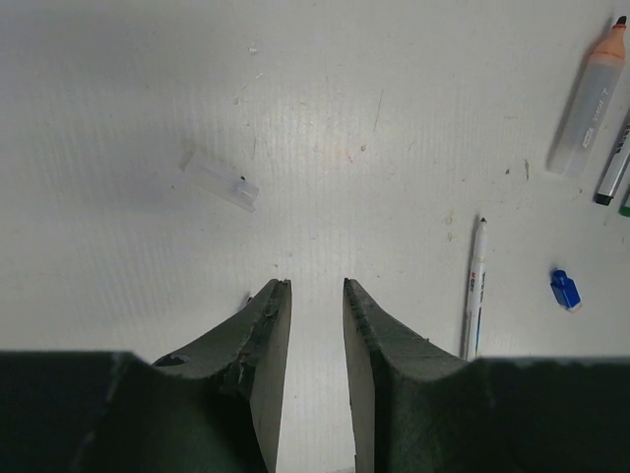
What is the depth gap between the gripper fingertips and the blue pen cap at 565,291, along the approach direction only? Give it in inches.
The blue pen cap at 565,291: 3.3 inches.

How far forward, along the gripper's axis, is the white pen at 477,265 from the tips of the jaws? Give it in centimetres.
About 8.4 centimetres.

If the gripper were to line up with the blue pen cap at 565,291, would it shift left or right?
Right for the blue pen cap at 565,291.

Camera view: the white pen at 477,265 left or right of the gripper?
Looks like right.

